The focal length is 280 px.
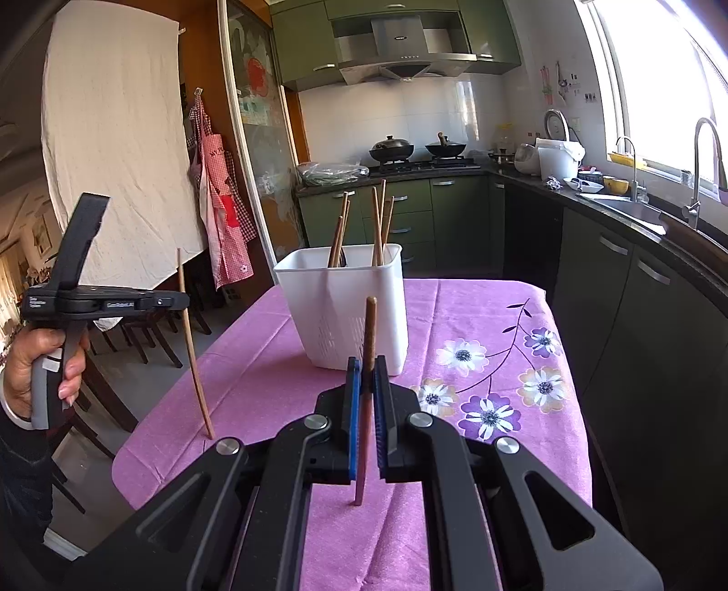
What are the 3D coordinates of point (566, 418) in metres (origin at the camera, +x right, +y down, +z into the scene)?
(0.229, 0.133, 0.230)

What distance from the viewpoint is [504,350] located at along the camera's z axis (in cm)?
34.8

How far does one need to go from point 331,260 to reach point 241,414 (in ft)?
0.773

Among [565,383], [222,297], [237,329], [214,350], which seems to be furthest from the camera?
[222,297]

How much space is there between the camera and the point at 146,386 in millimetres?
1443

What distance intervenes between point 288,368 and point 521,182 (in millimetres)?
1325

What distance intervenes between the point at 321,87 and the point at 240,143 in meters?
1.249

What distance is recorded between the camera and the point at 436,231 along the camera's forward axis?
1.823 m

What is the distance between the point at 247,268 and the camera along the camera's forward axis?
1.329m

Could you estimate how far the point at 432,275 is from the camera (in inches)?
79.09

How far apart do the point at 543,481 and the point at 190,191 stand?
1536 mm

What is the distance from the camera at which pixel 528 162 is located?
1.169 metres

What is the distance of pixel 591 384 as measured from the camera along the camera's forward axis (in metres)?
0.720

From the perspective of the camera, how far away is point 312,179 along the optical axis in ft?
5.765

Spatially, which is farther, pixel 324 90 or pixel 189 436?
pixel 324 90

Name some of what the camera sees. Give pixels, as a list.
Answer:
- reddish-brown wooden chopstick (370, 332)

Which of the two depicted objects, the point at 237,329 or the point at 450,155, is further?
the point at 450,155

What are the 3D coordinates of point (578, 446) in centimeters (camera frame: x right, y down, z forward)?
(22.7, 15.3, 19.7)
